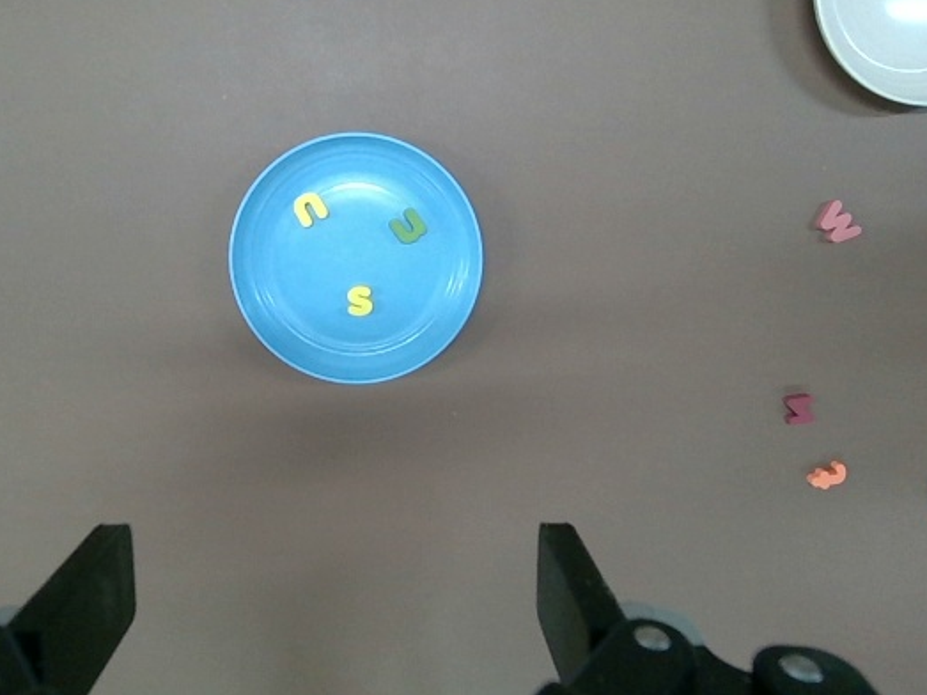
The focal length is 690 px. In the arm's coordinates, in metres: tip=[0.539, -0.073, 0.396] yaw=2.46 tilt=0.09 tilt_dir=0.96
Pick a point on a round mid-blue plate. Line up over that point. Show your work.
Round mid-blue plate: at (353, 236)
Where the gripper would land: (365, 268)
Error right in the image ≈ -0.009 m
Error up in the image ≈ 0.026 m
Image right, in the arm's axes = (cos(yaw), sin(yaw)) = (cos(2.46), sin(2.46)) = (-0.777, 0.630)
Image up, in the arm's axes = (-sin(yaw), cos(yaw)) = (-0.630, -0.777)
Move = error right × image right + error up × image up = -0.009 × (-0.777, 0.630) + 0.026 × (-0.630, -0.777) = (-0.009, -0.026) m
New position = tip + move = (0.539, -0.073) + (-0.009, -0.026) = (0.530, -0.099) m
Distance to move = √((-0.009)² + (-0.026)²) = 0.028 m
Lined up to begin with (within 0.02 m)? 0.028 ≥ 0.02, so no
